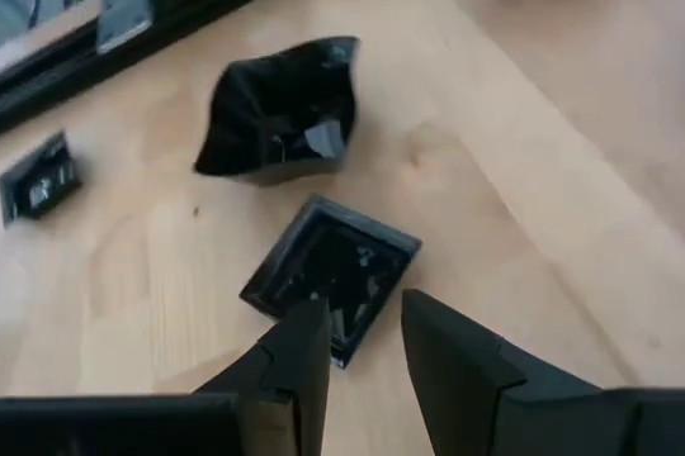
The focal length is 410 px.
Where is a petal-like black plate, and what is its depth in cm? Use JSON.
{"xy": [284, 100], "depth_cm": 23.0}
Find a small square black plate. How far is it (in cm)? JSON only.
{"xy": [36, 184], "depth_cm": 30.1}
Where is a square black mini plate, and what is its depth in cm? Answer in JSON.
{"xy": [338, 260], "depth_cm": 18.8}
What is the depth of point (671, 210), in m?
0.158
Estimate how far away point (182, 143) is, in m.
0.280
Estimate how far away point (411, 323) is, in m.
0.093
